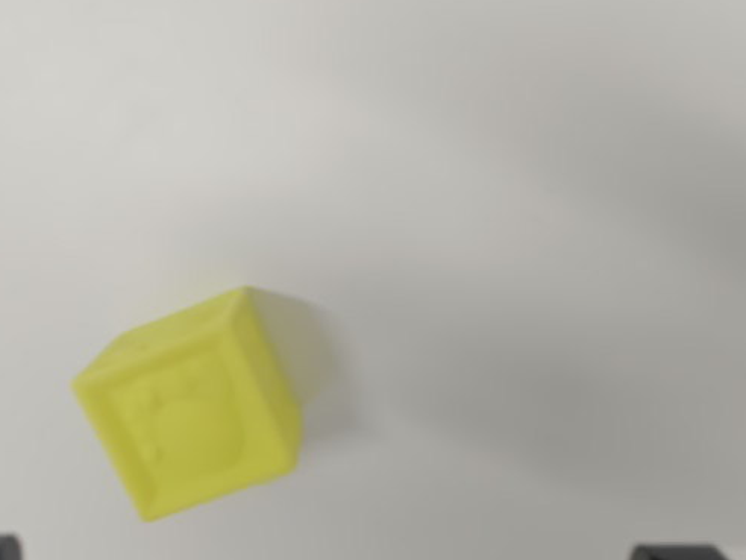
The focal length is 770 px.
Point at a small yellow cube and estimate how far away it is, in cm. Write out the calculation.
Position in the image: (187, 399)
Endpoints: (104, 446), (280, 371)
Apparent size = √((280 − 104)² + (446 − 371)²) = 191 px
Real size ≈ 6.5 cm
Distance = focal length × real size ÷ apparent size = 770 × 6.5 ÷ 191 = 26.2 cm
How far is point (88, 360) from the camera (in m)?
0.286
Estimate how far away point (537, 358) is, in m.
0.286
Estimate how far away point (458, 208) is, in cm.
27.1
